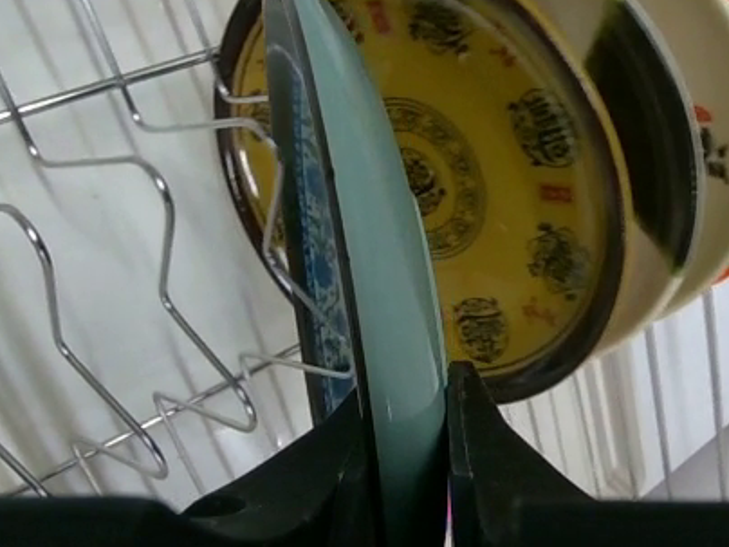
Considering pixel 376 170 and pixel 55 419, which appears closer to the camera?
pixel 376 170

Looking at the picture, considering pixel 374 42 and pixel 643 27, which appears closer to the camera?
pixel 643 27

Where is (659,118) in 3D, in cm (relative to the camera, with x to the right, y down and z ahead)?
(7.6, -4.0, 17.6)

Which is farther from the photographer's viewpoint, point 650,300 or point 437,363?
point 650,300

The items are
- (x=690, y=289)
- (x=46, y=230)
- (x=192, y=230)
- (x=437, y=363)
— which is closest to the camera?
(x=437, y=363)

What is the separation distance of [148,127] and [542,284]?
149 mm

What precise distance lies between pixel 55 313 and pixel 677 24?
22.5cm

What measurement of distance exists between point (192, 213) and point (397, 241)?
7.05 inches

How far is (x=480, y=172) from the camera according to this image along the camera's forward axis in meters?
0.209

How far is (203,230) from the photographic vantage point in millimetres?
279

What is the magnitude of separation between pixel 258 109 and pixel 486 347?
109 mm

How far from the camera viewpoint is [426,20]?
0.192 meters

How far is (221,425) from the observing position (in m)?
0.297

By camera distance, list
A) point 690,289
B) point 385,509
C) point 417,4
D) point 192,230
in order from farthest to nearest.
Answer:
point 192,230 → point 690,289 → point 417,4 → point 385,509

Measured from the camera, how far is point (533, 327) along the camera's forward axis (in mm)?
218

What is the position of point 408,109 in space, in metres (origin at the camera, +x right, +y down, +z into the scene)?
(0.014, -0.049, 0.214)

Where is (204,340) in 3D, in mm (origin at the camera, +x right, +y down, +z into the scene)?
(-62, 26, 288)

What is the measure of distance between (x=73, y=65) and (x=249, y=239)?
0.083 meters

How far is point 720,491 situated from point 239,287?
417 millimetres

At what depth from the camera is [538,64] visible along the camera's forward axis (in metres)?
0.172

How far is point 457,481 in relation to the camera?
82mm

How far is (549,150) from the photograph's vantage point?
0.186 m

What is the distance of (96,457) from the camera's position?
0.912 ft
